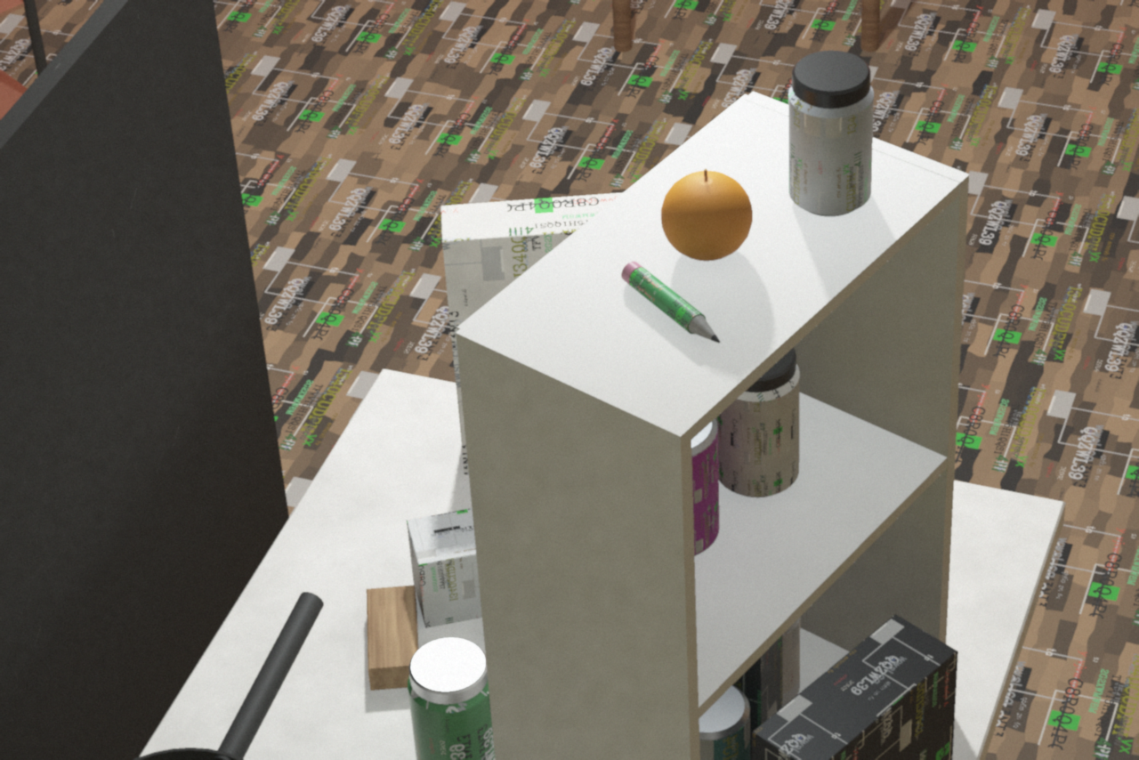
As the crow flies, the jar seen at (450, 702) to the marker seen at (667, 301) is 0.46 meters.
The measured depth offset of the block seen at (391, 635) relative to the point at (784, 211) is 0.42 meters.
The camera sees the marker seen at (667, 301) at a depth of 2.02 meters.
